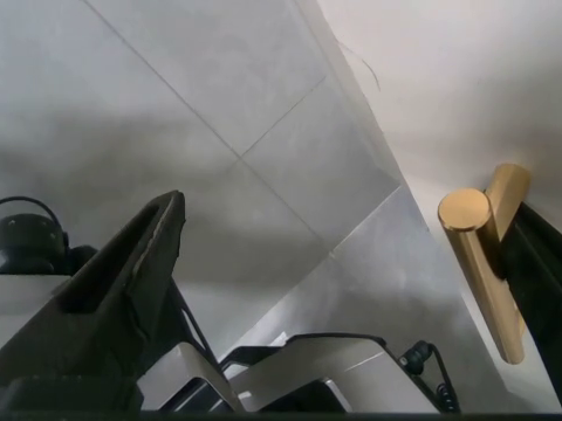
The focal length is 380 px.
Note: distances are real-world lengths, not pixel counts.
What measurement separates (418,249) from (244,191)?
39.6 centimetres

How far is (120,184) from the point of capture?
0.603m

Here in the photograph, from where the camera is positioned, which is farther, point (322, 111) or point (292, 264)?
point (292, 264)

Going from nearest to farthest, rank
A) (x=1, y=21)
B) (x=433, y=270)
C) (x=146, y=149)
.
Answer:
(x=1, y=21)
(x=146, y=149)
(x=433, y=270)

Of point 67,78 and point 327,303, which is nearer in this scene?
point 67,78

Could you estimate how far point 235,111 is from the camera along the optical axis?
57.9 centimetres

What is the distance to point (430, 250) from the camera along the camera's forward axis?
790 millimetres

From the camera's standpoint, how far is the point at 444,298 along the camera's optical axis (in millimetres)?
733

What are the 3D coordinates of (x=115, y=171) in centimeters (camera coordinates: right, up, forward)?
(-24.5, 5.8, 58.8)

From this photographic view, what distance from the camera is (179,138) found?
0.591 meters

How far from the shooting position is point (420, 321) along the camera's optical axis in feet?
2.429

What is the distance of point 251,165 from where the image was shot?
0.660m

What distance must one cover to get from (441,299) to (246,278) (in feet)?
1.324

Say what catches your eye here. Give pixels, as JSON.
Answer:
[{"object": "handle", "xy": [482, 263]}]

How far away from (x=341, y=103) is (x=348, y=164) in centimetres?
13.8

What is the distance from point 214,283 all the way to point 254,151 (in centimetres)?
31.7

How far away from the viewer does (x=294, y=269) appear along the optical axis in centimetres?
87.7

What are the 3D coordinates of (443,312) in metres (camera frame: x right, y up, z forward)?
(0.313, -0.198, 0.721)
